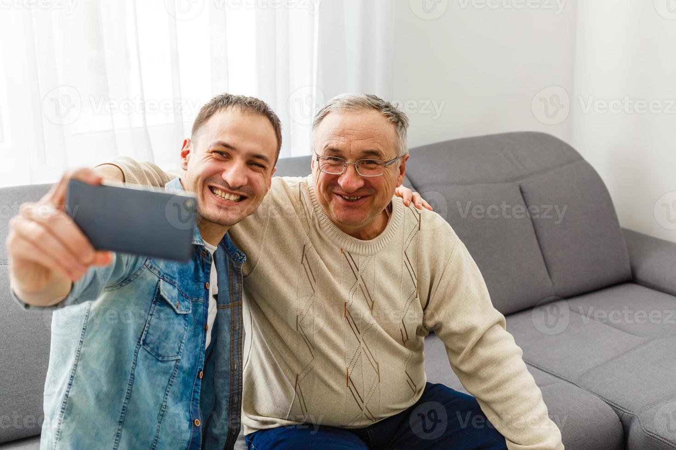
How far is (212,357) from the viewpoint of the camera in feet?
4.50

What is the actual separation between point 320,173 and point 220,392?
543 millimetres

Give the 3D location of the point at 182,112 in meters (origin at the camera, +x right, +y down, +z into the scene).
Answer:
(-0.51, -0.37, 2.10)

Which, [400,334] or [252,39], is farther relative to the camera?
[252,39]

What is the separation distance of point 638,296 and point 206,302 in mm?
1890

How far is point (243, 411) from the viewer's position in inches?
62.3

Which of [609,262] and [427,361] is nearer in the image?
[427,361]

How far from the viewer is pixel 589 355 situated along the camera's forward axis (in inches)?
81.8

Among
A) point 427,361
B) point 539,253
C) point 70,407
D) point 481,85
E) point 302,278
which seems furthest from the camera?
point 481,85

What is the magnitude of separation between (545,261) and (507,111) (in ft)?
2.95

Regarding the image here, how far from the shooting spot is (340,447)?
4.65 ft

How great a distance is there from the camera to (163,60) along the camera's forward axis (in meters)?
2.04

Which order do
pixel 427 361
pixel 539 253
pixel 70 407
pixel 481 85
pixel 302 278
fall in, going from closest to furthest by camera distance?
pixel 70 407
pixel 302 278
pixel 427 361
pixel 539 253
pixel 481 85

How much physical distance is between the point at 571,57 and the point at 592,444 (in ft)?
6.87

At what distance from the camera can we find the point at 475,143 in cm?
261

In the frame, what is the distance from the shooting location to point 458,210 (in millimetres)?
2285

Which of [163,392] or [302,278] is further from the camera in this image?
[302,278]

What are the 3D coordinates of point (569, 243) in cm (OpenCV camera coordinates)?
(92, 7, 252)

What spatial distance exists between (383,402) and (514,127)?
1.95 metres

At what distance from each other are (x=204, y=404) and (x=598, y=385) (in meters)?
1.20

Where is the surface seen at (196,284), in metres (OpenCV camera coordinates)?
(-0.28, 0.12, 1.28)

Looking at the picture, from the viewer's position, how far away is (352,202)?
4.84ft

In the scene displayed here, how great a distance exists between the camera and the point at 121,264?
3.50 ft
